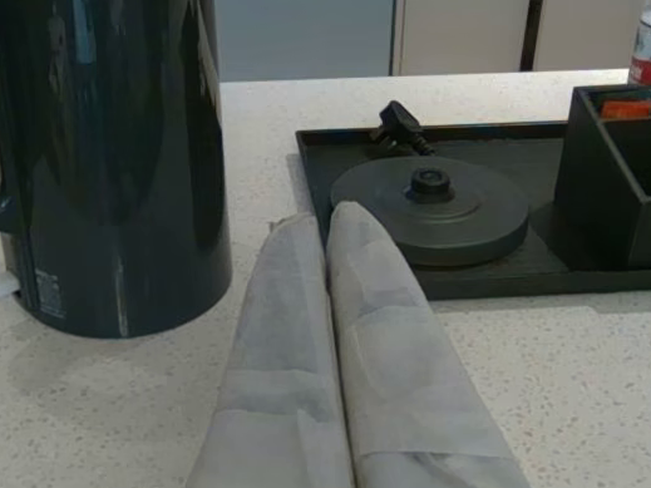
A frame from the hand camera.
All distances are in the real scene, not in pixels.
Input: Find the distance between the spot at pixel x=131, y=449 and the spot at pixel x=173, y=14. No need to be exact.
Output: ~22 cm
Input: How far off is the spot at pixel x=131, y=449 from whoever took this picture? No need to be exact.
Output: ~40 cm
Input: Tell me how far into the scene the spot at pixel x=173, y=14 sits, measured from the camera. No need to be exact.
Output: ~41 cm
Input: camera to the spot at pixel x=425, y=220 distance pls
No need to be exact.
Output: ~57 cm
Input: Say which is more distant from the camera: the spot at pixel x=405, y=5 or the spot at pixel x=153, y=442.
Output: the spot at pixel x=405, y=5
